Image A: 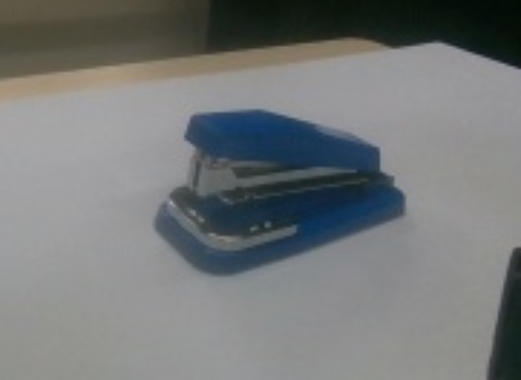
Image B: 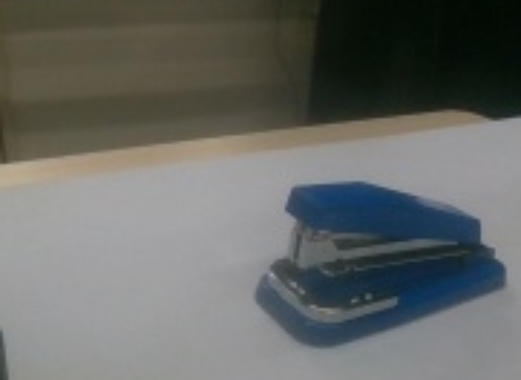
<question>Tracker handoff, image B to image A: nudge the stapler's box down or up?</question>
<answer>up</answer>
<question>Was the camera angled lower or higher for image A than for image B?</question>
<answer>lower</answer>
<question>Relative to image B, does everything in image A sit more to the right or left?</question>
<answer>left</answer>
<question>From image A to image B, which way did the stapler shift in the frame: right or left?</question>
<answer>right</answer>
